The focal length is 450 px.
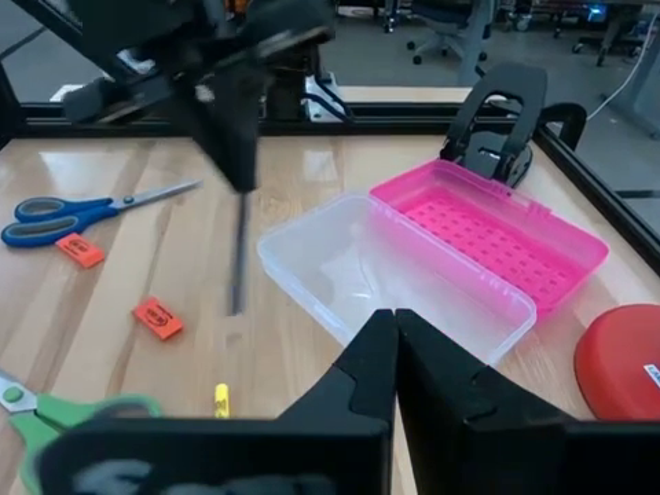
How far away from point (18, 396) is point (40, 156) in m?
0.362

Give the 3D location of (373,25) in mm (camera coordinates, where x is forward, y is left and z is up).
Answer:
(4085, -405, 2051)

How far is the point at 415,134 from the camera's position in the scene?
635mm

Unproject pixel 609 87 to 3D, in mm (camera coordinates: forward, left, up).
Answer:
(3159, -2059, 1178)

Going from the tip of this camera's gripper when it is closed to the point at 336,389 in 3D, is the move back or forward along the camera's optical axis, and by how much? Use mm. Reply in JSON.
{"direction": "back", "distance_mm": 43}

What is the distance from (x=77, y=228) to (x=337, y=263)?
0.846ft

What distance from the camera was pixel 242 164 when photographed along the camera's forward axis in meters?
0.295

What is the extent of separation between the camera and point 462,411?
5.9 centimetres

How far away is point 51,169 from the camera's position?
536mm

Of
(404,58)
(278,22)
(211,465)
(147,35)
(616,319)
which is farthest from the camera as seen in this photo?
(404,58)

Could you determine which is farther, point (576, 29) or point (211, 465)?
point (576, 29)

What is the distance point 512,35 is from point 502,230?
440.1cm

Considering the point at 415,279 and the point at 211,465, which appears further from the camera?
the point at 415,279

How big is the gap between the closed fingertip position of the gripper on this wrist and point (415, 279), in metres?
0.303

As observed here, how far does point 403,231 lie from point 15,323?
0.333 metres

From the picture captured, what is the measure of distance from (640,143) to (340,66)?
1.986 m

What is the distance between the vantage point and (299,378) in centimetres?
32.9

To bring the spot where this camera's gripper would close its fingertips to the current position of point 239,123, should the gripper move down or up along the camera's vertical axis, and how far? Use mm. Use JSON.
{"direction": "up", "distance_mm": 98}

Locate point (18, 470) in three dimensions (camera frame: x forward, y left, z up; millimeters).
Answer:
(275, 189, -136)

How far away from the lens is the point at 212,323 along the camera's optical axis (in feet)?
1.203

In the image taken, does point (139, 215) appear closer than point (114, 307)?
No

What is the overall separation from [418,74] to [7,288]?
3148mm

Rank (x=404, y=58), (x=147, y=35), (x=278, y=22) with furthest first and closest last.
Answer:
(x=404, y=58), (x=278, y=22), (x=147, y=35)

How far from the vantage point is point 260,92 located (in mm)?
293

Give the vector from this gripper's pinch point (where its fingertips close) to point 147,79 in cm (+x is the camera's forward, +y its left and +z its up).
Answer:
(16.5, 12.6, 12.1)

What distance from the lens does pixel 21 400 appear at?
0.305 meters

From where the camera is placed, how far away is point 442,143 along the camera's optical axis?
24.28 inches
